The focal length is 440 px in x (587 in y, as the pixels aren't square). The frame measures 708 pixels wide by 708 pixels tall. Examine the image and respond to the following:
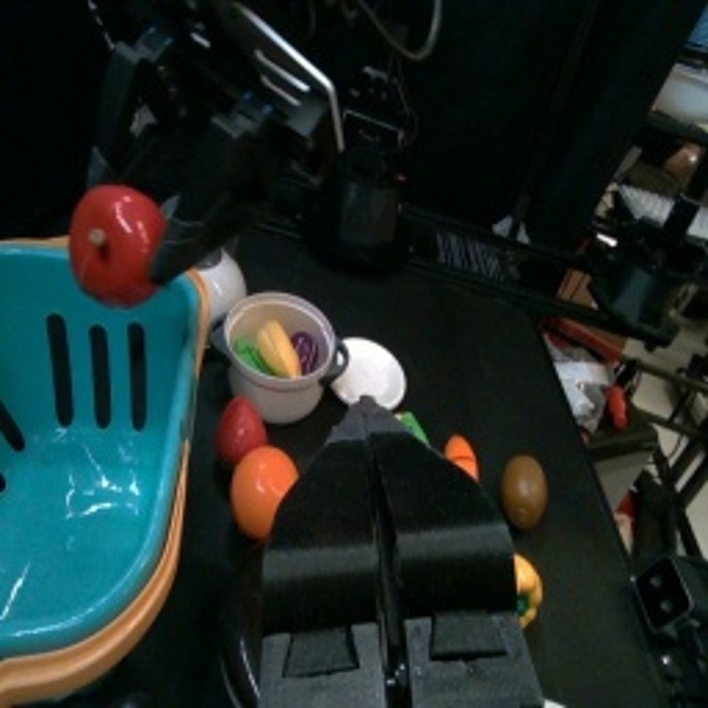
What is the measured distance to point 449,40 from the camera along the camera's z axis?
822 millimetres

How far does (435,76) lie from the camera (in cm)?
85.0

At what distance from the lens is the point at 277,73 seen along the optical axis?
23.1 cm
